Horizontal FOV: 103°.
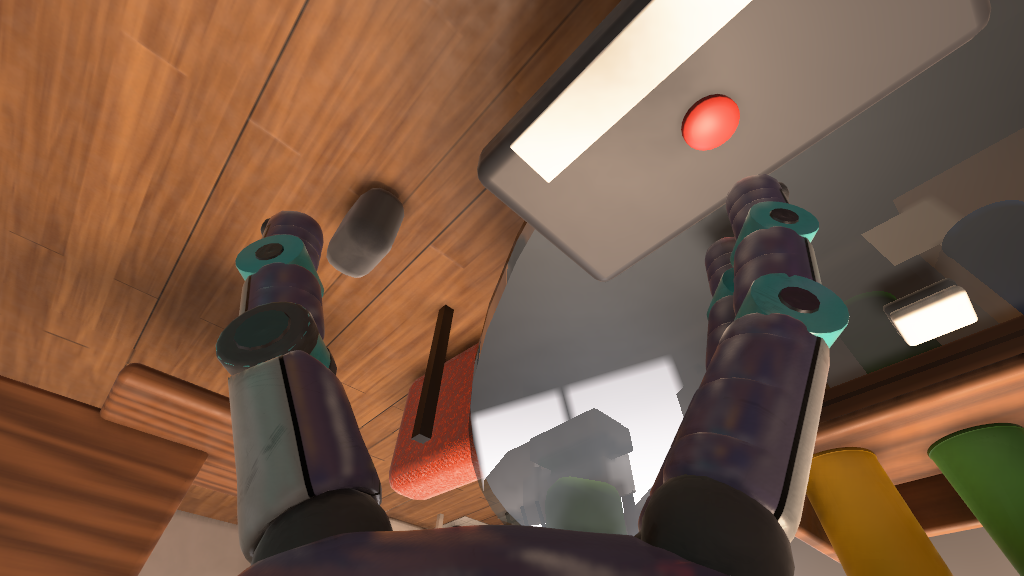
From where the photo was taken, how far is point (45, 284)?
1.332 m

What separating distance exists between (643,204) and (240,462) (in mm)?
182

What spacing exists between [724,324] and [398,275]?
4.096 ft

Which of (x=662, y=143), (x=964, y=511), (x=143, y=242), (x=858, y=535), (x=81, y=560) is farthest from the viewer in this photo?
(x=143, y=242)

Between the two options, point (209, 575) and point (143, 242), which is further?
point (209, 575)

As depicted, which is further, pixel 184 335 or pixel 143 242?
pixel 184 335

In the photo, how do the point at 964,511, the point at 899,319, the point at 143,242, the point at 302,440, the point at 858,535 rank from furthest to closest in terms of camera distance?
the point at 143,242, the point at 964,511, the point at 858,535, the point at 899,319, the point at 302,440

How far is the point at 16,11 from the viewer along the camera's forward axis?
82.5cm

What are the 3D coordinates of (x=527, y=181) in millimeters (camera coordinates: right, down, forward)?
(7, -49, 189)

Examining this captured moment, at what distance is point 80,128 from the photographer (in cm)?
98.3

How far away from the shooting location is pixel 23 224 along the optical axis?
3.854 ft

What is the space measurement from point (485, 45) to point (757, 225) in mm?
911

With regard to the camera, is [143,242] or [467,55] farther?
[143,242]

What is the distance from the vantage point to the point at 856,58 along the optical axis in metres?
0.152

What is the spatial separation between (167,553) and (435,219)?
2998mm

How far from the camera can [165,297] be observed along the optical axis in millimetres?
1361

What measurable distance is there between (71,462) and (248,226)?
0.642 metres

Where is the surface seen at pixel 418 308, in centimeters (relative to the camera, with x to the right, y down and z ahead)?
(-31.4, 6.9, 137.1)

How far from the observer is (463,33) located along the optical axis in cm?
83.4

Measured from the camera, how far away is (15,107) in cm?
95.3

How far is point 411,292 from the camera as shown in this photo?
132.2 centimetres

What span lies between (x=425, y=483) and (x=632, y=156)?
1307mm

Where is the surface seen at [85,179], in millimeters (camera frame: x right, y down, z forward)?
(-1122, -285, 1074)
